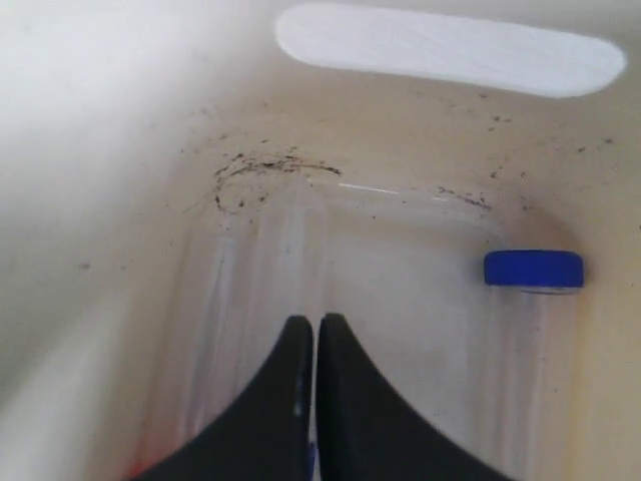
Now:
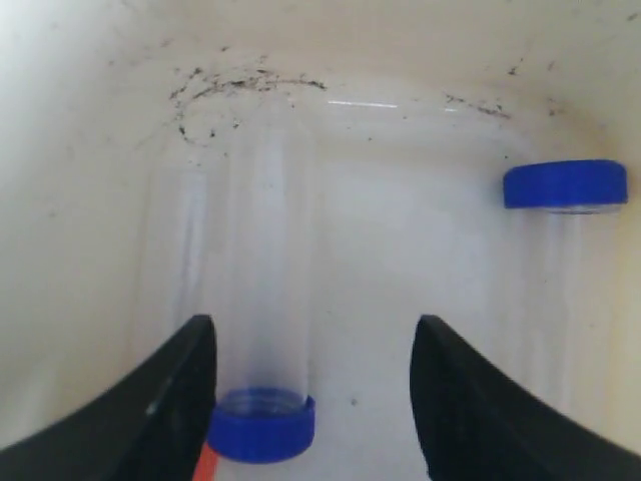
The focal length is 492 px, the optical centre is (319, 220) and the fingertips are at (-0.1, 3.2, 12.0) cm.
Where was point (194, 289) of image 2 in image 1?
[218, 338]
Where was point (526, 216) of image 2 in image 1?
[501, 292]
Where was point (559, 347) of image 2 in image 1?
[528, 407]
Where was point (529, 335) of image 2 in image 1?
[503, 395]
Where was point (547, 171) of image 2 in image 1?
[521, 257]
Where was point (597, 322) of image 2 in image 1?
[560, 387]
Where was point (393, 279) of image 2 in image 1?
[387, 338]
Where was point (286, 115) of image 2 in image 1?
[306, 193]
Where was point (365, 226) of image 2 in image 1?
[367, 291]
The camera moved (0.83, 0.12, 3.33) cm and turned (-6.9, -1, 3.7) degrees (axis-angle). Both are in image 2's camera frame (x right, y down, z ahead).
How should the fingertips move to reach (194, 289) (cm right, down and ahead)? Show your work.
Match in image 1: (218, 338)
Lens distortion: small
With the camera's turn undone = (218, 338) rotated by (6.9, 1, -3.7) degrees = (235, 282)
Disparity in x = 235 - 194 = 41 px
Pixels from centre = 235 - 319 = -84 px
Depth = (focal length · move right - pixels from centre · move ahead) / disparity = (492 · 0.83 - (-84) · 3.33) / 41 = (408.36 - (-279.72)) / 41 = 688.08 / 41 = 16.8 cm
Right of the camera = (x - centre x) · depth / focal length = (194 - 319) · 16.8 / 492 = -4.3 cm
Down from the camera = (y - centre y) · depth / focal length = (289 - 220) · 16.8 / 492 = 2.4 cm
Offset = (right, down, depth) - fingertips = (-4.3, 2.4, 16.8) - (-0.1, 3.2, 12.0) = (-4.2, -0.8, 4.8) cm
Is that point where the fingertips would close? no
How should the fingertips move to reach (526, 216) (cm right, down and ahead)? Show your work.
Match in image 1: (501, 292)
Lens distortion: small
With the camera's turn undone = (501, 292) rotated by (6.9, 1, -3.7) degrees = (512, 220)
Disparity in x = 512 - 526 = -14 px
Pixels from centre = 512 - 319 = 193 px
Depth = (focal length · move right - pixels from centre · move ahead) / disparity = (492 · 0.83 - 193 · 3.33) / (-14) = (408.36 - 642.69) / (-14) = -234.33 / (-14) = 16.7 cm
Right of the camera = (x - centre x) · depth / focal length = (526 - 319) · 16.7 / 492 = 7.0 cm
Down from the camera = (y - centre y) · depth / focal length = (216 - 220) · 16.7 / 492 = -0.1 cm
Offset = (right, down, depth) - fingertips = (7.0, -0.1, 16.7) - (-0.1, 3.2, 12.0) = (7.1, -3.3, 4.7) cm
Is that point where the fingertips would close? no
